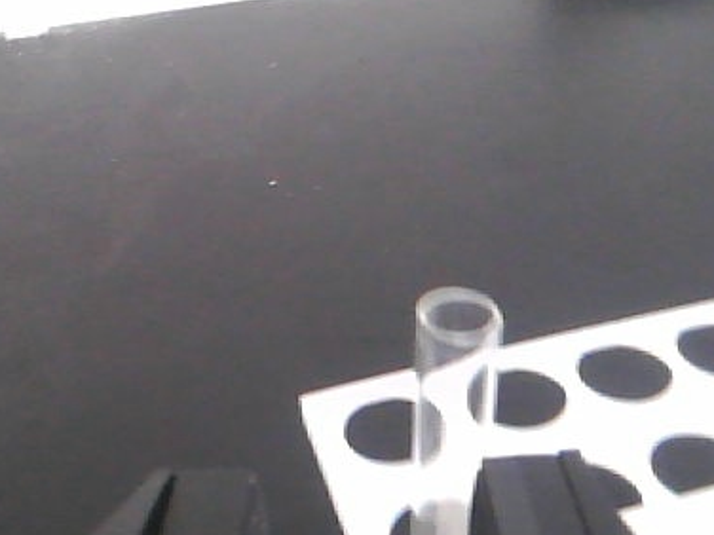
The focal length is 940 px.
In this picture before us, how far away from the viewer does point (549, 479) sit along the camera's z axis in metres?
0.109

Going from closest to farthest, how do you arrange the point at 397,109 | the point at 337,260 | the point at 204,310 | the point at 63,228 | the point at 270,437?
the point at 270,437 < the point at 204,310 < the point at 337,260 < the point at 63,228 < the point at 397,109

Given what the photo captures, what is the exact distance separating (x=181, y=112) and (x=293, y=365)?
25.3 cm

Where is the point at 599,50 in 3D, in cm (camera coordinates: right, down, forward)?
(16.6, -14.9, 64.6)

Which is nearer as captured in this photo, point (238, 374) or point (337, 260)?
point (238, 374)

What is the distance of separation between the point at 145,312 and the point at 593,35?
40.3cm

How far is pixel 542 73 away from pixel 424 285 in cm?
24.9

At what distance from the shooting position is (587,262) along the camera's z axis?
0.441m

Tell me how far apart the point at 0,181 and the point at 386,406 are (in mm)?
287

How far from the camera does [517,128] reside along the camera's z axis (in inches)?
21.85

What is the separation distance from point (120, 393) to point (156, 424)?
0.025 metres

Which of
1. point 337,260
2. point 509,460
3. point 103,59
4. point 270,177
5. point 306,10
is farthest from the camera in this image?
point 306,10

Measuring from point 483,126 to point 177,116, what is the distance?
18.7 centimetres

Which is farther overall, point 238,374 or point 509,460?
point 238,374

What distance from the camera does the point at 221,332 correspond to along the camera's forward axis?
407 millimetres

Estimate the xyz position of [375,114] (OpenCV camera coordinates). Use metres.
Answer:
(0.011, -0.093, 0.575)

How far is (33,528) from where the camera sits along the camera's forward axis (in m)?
0.323

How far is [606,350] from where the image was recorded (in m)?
0.248

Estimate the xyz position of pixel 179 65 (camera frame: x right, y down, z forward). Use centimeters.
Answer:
(-12.0, -13.7, 64.2)

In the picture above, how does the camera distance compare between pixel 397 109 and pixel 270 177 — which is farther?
pixel 397 109

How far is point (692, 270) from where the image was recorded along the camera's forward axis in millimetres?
433

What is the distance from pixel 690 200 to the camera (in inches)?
19.00

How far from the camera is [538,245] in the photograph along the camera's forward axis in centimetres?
45.4
